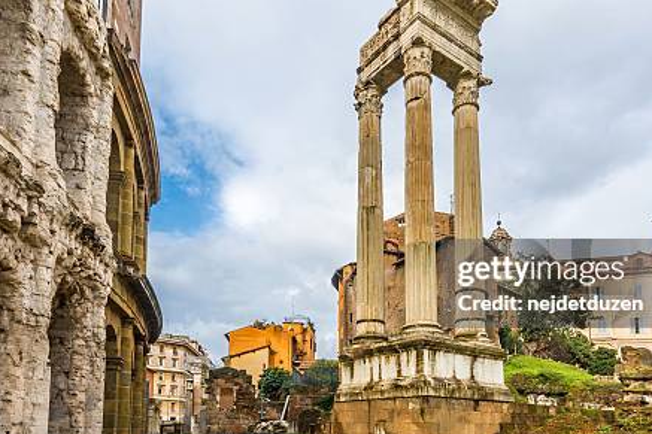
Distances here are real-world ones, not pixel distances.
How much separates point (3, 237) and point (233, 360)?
57.1 m

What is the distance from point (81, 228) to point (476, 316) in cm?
1047

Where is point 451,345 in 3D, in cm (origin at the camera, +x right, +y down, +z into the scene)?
(301, 308, 1899)

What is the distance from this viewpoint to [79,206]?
15.7m

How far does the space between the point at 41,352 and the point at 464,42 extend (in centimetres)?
1461

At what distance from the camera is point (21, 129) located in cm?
1232

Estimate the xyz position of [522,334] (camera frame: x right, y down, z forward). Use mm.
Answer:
(11571, 6914, 46233)

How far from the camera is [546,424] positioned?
756 inches

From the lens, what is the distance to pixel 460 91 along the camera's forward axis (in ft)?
72.9

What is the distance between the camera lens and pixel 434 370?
18.5m

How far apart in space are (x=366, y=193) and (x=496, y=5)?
674cm

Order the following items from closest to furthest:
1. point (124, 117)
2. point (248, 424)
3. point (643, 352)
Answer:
1. point (124, 117)
2. point (248, 424)
3. point (643, 352)

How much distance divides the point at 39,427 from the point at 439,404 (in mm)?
8986

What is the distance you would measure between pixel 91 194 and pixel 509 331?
30.3 m

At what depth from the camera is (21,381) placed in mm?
11809

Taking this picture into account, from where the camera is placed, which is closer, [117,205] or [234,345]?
[117,205]

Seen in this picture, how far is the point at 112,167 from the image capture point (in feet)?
70.2

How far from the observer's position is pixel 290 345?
6786 cm

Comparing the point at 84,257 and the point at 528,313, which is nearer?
the point at 84,257

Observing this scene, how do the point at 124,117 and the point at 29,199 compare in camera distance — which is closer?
the point at 29,199

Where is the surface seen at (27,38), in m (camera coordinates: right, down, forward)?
(-4.72, -2.84, 12.58)

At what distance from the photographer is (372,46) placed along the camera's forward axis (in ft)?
76.9

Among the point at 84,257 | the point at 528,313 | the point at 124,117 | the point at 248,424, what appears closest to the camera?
the point at 84,257
